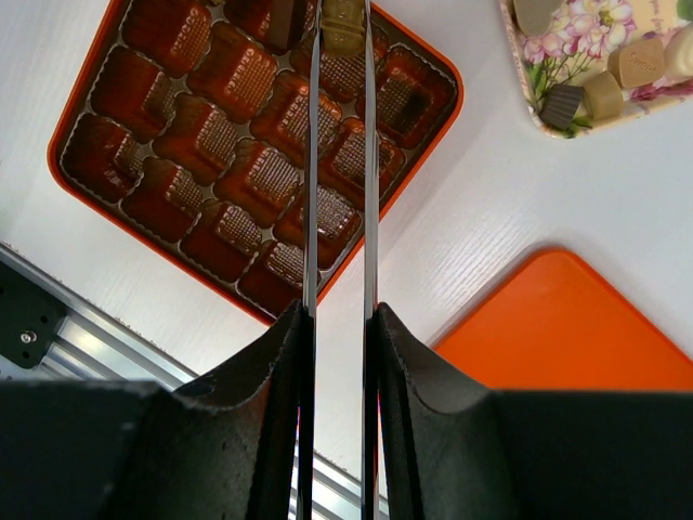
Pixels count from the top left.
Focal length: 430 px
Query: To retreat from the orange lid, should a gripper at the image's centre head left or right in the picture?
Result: Left
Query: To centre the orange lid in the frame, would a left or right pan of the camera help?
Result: Right
